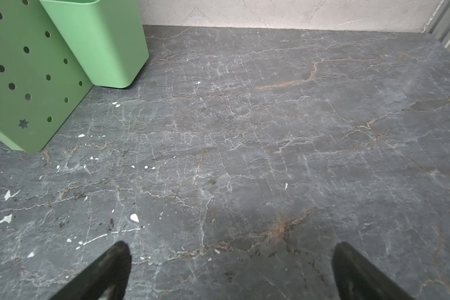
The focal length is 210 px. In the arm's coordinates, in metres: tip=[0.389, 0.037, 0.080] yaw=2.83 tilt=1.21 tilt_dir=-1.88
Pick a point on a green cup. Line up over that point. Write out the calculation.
Green cup: pixel (99, 33)
Spot straight below the gripper: (236, 281)
Offset right in the picture ≈ -0.140 m
Offset up in the picture ≈ 0.188 m
Picture right, in the arm's axes = (cos(yaw), sin(yaw)) = (cos(2.83), sin(2.83)) = (-0.952, 0.307)
Picture up, in the arm's axes = (-sin(yaw), cos(yaw)) = (-0.307, -0.952)
Move = offset right × picture right + offset up × picture up = -0.140 × (-0.952, 0.307) + 0.188 × (-0.307, -0.952) = (0.076, -0.222) m
Target = tip + move = (0.389, 0.037) + (0.076, -0.222) = (0.465, -0.185) m
Length of the move = √(0.076² + (-0.222)²) = 0.235 m
Lined up already (within 0.02 m)? 0.235 ≥ 0.02, so no
